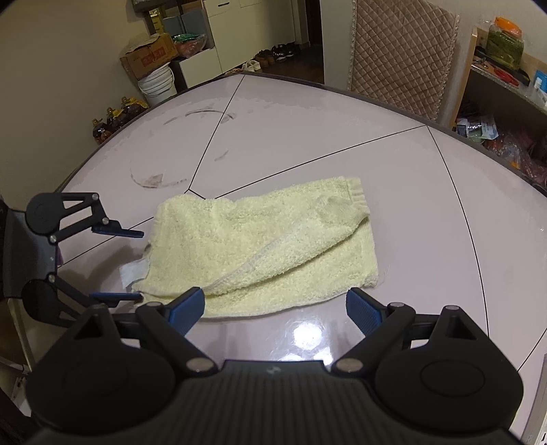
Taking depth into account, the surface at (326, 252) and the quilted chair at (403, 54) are 94.4 cm apart.
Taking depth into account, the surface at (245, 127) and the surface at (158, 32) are 215.0 cm apart.
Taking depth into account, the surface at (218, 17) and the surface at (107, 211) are 217.3 cm apart.
